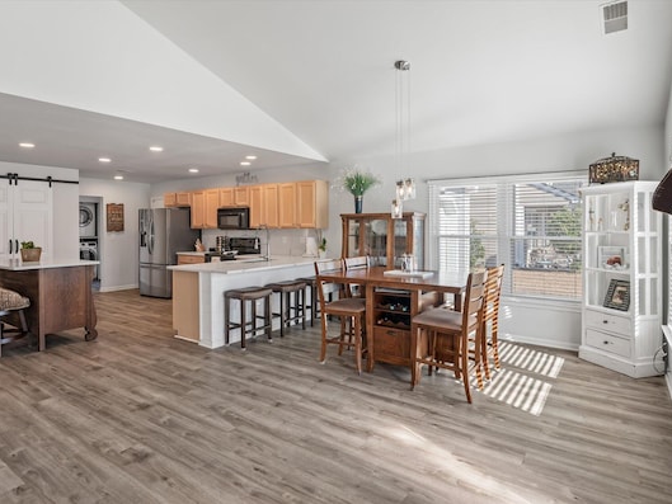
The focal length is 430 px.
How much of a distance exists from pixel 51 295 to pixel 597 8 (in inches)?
230

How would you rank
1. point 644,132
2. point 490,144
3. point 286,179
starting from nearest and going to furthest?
point 644,132, point 490,144, point 286,179

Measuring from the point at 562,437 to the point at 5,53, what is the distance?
482 cm

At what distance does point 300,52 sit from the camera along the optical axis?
4.05 m

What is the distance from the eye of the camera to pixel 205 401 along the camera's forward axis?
3334 millimetres

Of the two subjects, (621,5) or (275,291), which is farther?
(275,291)

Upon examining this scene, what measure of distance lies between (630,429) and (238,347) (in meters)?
3.69

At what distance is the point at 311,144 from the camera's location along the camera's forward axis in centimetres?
615

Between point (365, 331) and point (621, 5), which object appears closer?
point (621, 5)

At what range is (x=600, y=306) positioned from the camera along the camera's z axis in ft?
14.0

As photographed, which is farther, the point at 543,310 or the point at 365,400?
the point at 543,310

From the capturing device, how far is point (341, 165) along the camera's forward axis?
257 inches

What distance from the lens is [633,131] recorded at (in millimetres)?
4290

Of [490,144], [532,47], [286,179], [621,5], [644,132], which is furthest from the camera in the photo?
[286,179]

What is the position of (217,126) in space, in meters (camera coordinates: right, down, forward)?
(-1.34, -1.43, 4.88)

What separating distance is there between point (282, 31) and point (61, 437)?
3.56m

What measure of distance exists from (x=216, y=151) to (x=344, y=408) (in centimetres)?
396

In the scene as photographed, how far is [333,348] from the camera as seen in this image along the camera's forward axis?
4759mm

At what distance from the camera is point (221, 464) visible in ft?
8.08

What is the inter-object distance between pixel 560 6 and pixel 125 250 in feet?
29.7

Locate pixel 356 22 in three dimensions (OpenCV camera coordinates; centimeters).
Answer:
(17, -190, 353)

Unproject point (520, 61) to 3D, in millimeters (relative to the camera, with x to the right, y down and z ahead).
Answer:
(1590, -1642, 3662)

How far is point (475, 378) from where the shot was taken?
3.78 m
